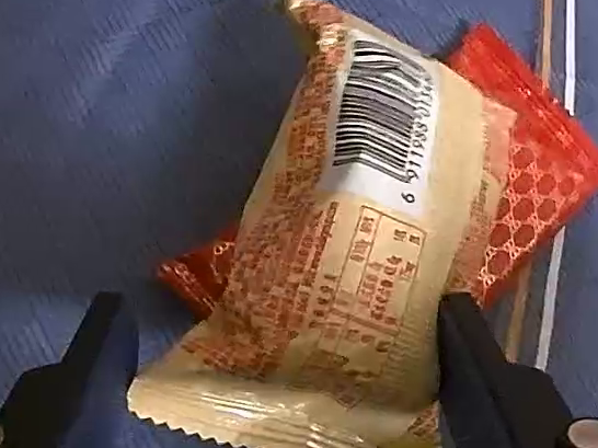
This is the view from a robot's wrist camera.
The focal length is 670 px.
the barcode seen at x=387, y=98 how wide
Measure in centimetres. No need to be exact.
about 2 cm
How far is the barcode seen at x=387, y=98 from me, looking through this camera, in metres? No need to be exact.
about 0.14 m
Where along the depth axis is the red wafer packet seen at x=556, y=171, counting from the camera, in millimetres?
about 177 mm
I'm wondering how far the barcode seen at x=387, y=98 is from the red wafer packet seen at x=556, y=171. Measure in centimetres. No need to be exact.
about 7 cm
